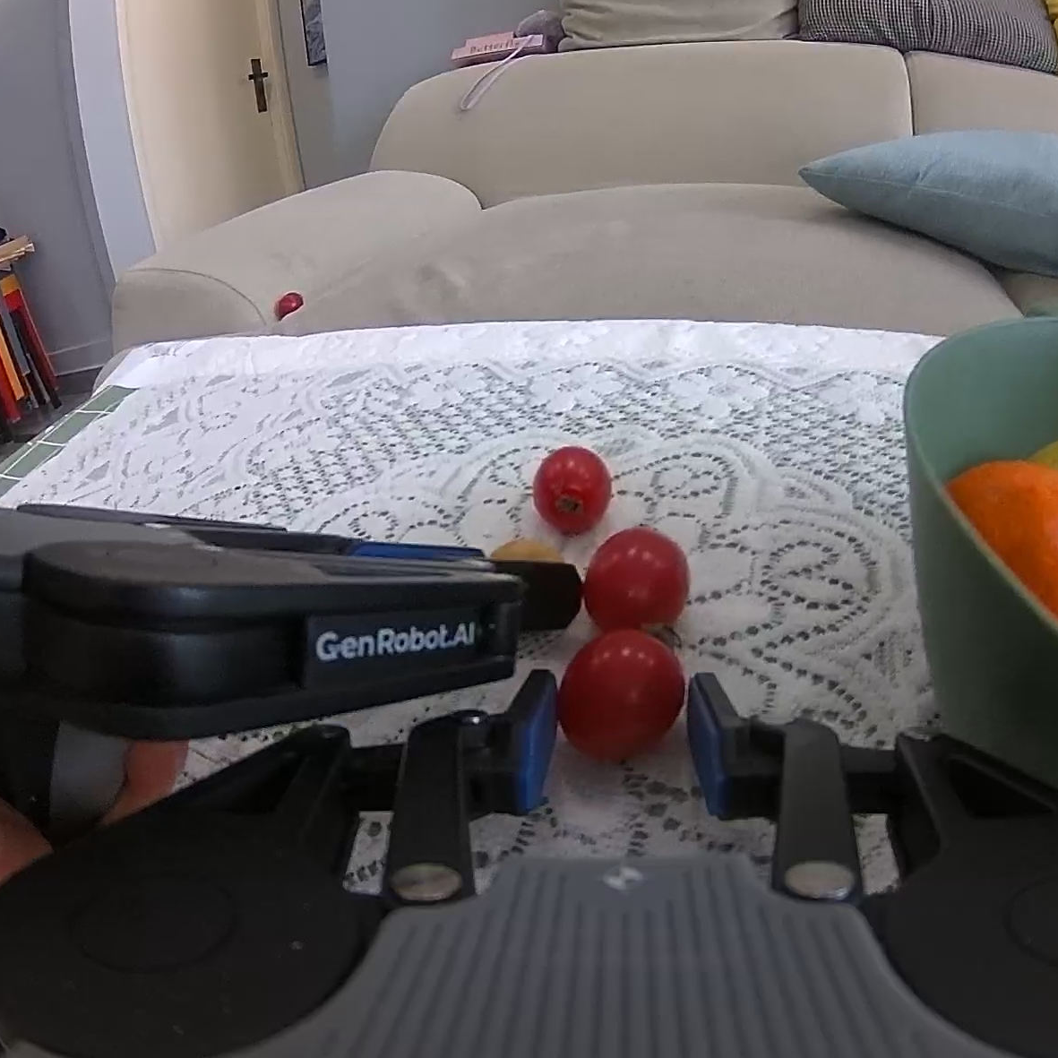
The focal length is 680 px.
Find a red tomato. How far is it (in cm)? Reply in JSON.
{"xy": [621, 692], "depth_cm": 13.4}
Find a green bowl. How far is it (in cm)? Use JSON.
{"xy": [1019, 671], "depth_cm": 8.6}
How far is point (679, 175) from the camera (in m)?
0.985
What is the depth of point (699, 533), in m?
0.236
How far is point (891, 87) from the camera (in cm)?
86.5
